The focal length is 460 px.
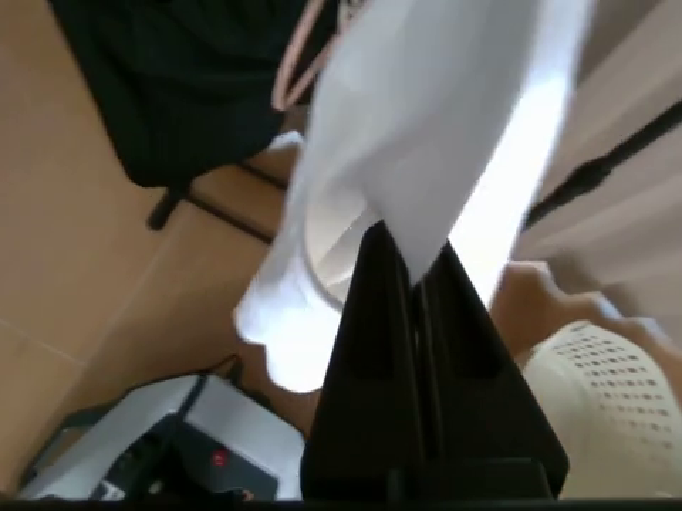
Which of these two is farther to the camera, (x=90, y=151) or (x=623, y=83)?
(x=90, y=151)

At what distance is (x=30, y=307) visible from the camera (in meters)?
1.251

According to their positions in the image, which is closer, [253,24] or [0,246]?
[253,24]

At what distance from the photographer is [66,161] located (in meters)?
1.381

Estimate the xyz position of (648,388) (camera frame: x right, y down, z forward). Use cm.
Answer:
(74.3, 32.1, 105.2)

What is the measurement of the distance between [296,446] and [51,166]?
41.82 inches

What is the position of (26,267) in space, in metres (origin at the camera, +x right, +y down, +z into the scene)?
(-0.840, 0.033, 1.280)

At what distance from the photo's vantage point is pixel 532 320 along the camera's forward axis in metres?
1.359

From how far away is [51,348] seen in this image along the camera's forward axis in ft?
4.022

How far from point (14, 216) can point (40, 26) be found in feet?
2.121

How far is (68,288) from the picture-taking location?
1276mm

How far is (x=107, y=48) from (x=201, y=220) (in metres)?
0.885

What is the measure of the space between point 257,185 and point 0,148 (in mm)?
735

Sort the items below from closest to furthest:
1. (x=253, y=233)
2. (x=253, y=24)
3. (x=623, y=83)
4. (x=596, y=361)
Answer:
(x=253, y=24)
(x=623, y=83)
(x=596, y=361)
(x=253, y=233)

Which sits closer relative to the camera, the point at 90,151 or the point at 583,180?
the point at 583,180

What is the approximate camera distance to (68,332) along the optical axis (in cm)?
124.3

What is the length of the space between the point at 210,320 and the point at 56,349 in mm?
389

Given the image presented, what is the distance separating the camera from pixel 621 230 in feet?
3.317

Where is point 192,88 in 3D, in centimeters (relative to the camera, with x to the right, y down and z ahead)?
(-18.9, -21.5, 60.2)

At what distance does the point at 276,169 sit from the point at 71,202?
582 mm

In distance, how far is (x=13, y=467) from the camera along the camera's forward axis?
1.132 metres

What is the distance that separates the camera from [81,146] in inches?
55.11

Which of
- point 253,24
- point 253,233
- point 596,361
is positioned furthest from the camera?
point 253,233
